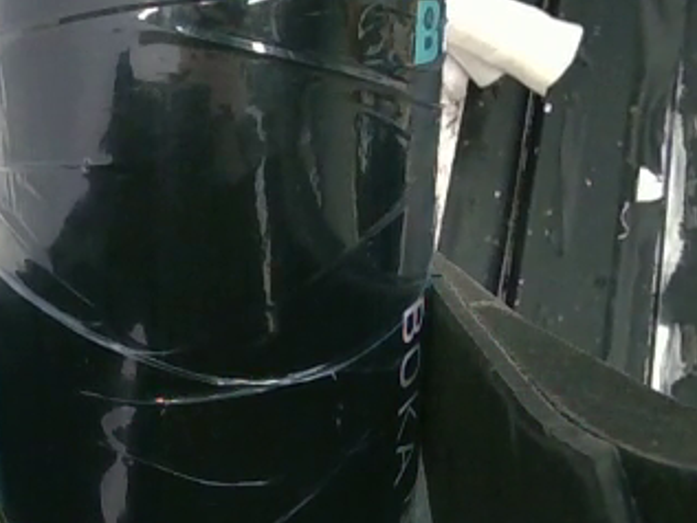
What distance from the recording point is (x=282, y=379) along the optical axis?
4.04 inches

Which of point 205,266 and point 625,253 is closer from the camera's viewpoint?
point 205,266

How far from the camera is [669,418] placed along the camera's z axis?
0.087 meters

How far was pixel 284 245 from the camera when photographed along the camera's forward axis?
0.321ft

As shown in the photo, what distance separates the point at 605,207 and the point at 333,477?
29.8 centimetres

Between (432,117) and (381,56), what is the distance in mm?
15

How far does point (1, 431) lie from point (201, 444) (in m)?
0.032

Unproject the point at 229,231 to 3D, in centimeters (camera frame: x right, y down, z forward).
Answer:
(-1.3, -0.3, 9.5)

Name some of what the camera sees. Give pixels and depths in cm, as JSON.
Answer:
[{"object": "tube", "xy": [201, 135], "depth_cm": 9.2}]

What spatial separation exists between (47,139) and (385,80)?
4.0 centimetres

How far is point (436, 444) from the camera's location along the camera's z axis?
137 millimetres

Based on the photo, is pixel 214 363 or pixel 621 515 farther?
pixel 214 363

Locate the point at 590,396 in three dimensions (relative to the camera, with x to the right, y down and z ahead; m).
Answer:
(0.024, 0.014, 0.093)

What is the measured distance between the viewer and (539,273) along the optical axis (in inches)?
14.44

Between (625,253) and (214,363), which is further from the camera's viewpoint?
(625,253)

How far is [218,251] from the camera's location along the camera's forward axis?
0.096 metres

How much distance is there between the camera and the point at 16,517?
0.115 meters

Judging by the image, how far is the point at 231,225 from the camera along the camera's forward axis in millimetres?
95
